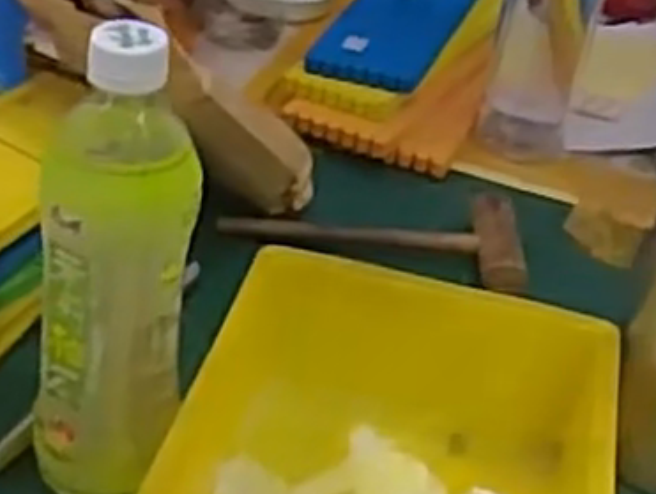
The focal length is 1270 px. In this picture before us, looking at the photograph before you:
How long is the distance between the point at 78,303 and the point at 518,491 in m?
0.233

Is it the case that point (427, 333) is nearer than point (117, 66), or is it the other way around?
point (117, 66)

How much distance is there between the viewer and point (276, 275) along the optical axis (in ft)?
1.963

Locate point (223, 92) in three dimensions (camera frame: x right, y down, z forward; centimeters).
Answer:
(-5.5, -8.2, 67.3)

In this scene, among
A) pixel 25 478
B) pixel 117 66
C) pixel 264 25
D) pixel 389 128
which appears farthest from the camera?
pixel 264 25

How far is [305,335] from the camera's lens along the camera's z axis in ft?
1.977

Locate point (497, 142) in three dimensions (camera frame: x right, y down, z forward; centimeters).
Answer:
(12.0, -7.4, 89.8)

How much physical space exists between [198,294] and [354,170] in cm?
17.9

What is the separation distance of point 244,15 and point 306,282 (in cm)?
44.4

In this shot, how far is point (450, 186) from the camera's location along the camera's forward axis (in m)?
0.849

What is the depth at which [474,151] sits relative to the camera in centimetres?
86.4

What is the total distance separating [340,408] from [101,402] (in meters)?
0.122

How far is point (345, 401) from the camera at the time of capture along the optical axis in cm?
60.7

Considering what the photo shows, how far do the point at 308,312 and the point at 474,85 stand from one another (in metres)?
0.349

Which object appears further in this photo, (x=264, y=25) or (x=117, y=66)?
(x=264, y=25)

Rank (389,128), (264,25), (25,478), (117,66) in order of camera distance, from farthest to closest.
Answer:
(264,25)
(389,128)
(25,478)
(117,66)

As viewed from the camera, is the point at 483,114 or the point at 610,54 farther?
the point at 610,54

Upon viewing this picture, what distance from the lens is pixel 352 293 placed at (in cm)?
60.4

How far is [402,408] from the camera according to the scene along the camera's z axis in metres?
0.611

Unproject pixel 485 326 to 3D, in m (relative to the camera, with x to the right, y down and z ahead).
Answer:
(0.075, 0.038, 0.609)

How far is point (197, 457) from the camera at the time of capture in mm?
511

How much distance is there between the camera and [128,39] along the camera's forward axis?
0.473 m

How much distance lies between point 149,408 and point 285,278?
0.092 meters
